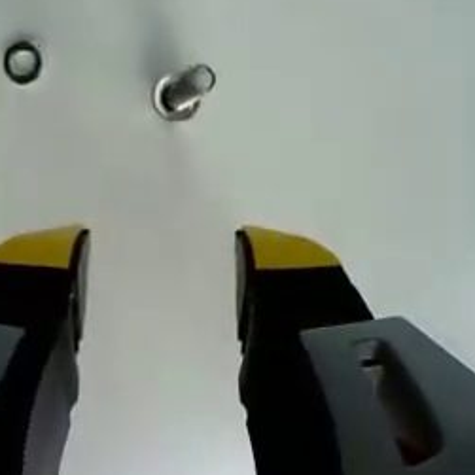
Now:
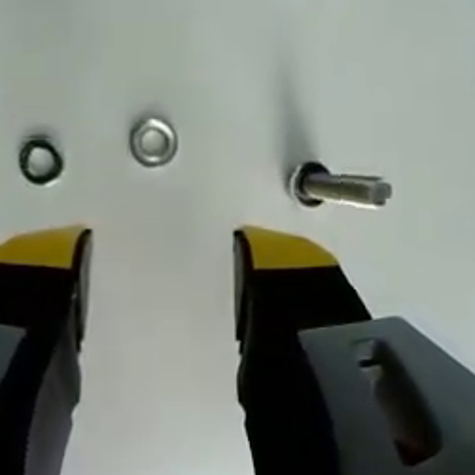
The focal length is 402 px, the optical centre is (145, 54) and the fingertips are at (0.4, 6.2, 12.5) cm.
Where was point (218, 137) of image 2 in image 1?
[84, 53]
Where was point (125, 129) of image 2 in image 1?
[0, 50]
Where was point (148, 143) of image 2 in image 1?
[20, 61]
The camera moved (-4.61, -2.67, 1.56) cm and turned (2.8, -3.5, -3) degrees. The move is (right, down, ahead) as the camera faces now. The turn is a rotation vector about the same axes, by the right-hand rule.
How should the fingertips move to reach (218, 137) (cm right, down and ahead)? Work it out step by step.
In image 1: (84, 53)
Lens distortion: small
Without the rotation = (84, 53) rotated by (-2.8, 3.5, 3) degrees = (108, 70)
Shift in x = 108 - 218 = -110 px
Pixels from centre = 108 - 145 = -37 px
Depth = (focal length * move right - pixels from centre * move ahead) / shift = (402 * (-4.61) - (-37) * 1.56) / (-110) = (-1853.22 - (-57.72)) / (-110) = -1795.5 / (-110) = 16.3 cm
Right of the camera = (x - centre x) * depth / focal length = (218 - 145) * 16.3 / 402 = 3.0 cm
Down from the camera = (y - centre y) * depth / focal length = (137 - 54) * 16.3 / 402 = 3.4 cm
Offset = (right, down, depth) - fingertips = (3.0, 3.4, 16.3) - (0.4, 6.2, 12.5) = (2.6, -2.8, 3.8) cm
Is that point where the fingertips would close? no
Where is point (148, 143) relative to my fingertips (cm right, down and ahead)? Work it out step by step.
In image 1: (20, 61)
Lens distortion: small
Without the rotation = (20, 61) rotated by (-2.8, 3.5, 3) degrees = (46, 75)
Shift in x = 46 - 148 = -102 px
Pixels from centre = 46 - 145 = -99 px
Depth = (focal length * move right - pixels from centre * move ahead) / shift = (402 * (-4.61) - (-99) * 1.56) / (-102) = (-1853.22 - (-154.44)) / (-102) = -1698.78 / (-102) = 16.7 cm
Right of the camera = (x - centre x) * depth / focal length = (148 - 145) * 16.7 / 402 = 0.1 cm
Down from the camera = (y - centre y) * depth / focal length = (143 - 54) * 16.7 / 402 = 3.7 cm
Offset = (right, down, depth) - fingertips = (0.1, 3.7, 16.7) - (0.4, 6.2, 12.5) = (-0.3, -2.5, 4.2) cm
Is that point where the fingertips would close? no
